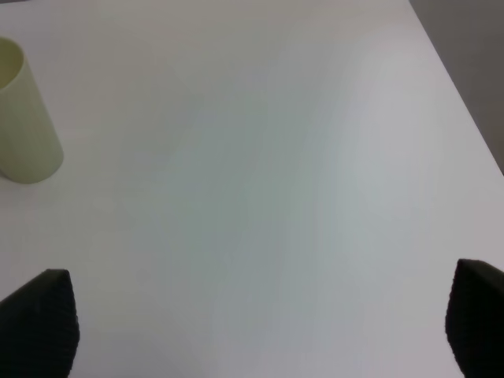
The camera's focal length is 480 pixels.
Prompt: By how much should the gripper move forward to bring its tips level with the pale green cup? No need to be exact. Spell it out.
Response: Twelve inches

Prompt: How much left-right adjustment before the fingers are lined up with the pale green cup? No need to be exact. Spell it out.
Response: Left by seven inches

